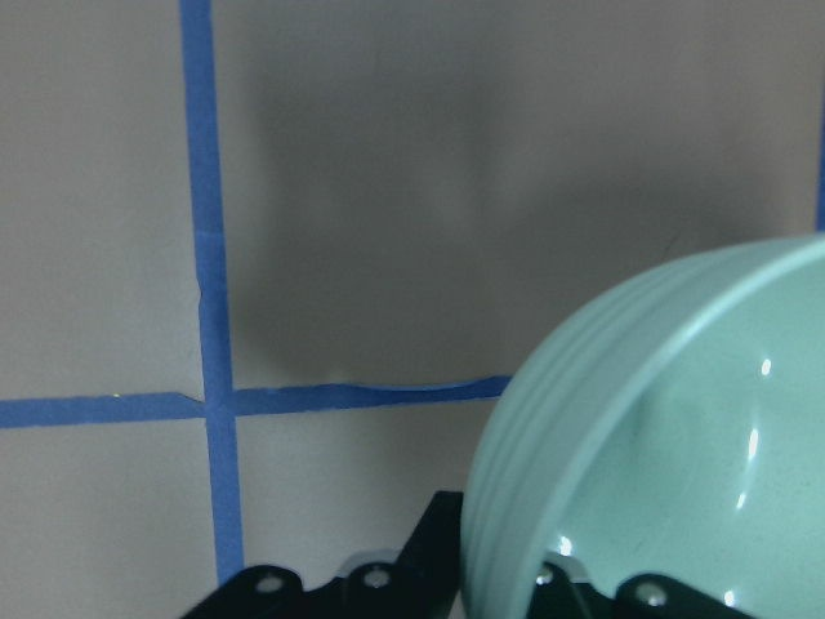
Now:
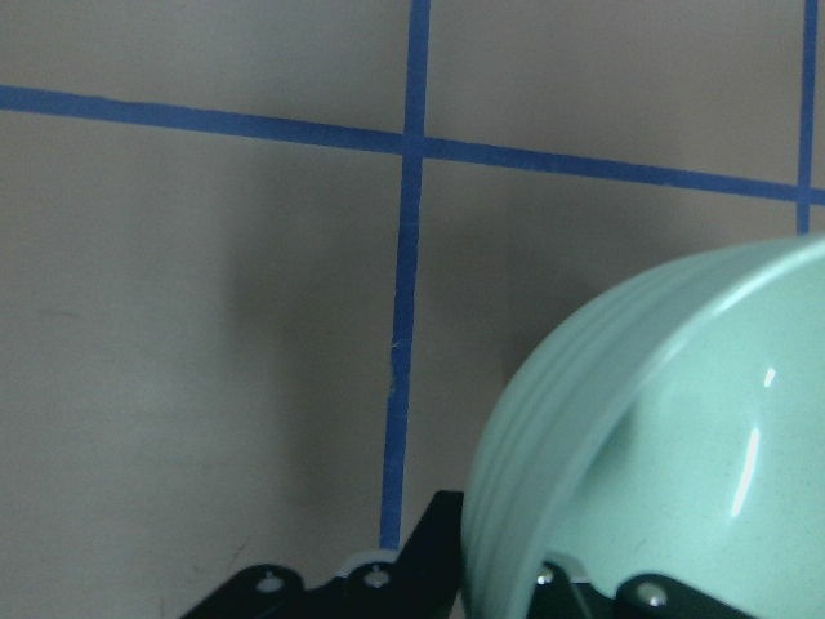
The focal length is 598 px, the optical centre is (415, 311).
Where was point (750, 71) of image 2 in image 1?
out of view
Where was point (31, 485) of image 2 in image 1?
[500, 171]
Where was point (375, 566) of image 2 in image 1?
on the gripper
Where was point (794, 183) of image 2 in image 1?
out of view
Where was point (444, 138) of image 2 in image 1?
out of view
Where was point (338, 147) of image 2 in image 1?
out of view
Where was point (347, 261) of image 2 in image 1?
out of view
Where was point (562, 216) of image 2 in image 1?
out of view
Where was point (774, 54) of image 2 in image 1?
out of view
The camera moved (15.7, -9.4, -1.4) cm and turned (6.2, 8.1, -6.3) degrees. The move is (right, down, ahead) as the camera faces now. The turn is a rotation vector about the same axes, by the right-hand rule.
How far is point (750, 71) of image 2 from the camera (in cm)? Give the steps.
Same point in image 1: out of view, so can't triangulate
Depth ≈ 33.1 cm
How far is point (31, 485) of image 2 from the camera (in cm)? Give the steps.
Same point in image 1: (500, 171)
Lens distortion: small
With the camera's turn undone = (500, 171) rotated by (-6.2, -8.1, 6.3) degrees = (425, 244)
Disparity in x = 425 - 31 = 394 px
Pixels from centre = 425 - 415 = 10 px
Depth = (focal length × move right - pixels from centre × move ahead) / disparity = (598 × 15.7 - 10 × (-1.4)) / 394 = (9388.6 - (-14)) / 394 = 9402.6 / 394 = 23.9 cm
